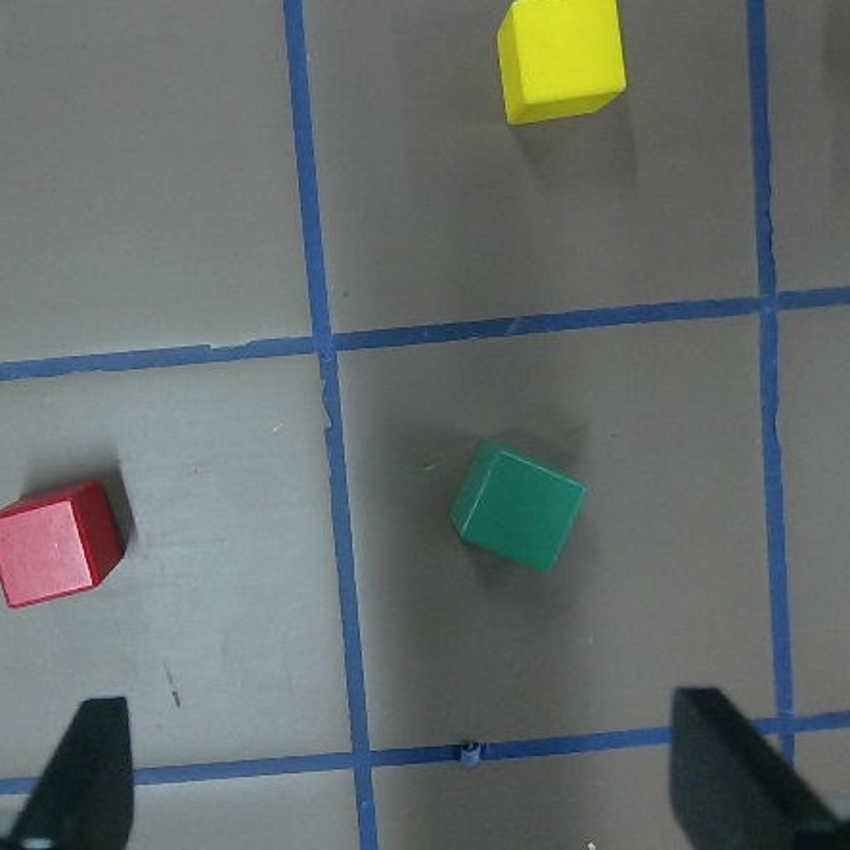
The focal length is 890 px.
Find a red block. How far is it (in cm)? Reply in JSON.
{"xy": [54, 542], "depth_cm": 45.2}
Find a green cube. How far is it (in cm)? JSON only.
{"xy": [517, 506], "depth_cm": 44.4}
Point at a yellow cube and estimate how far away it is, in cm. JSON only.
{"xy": [559, 41], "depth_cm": 42.8}
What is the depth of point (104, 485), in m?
0.499
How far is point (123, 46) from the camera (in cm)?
47.6
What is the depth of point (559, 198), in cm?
48.0
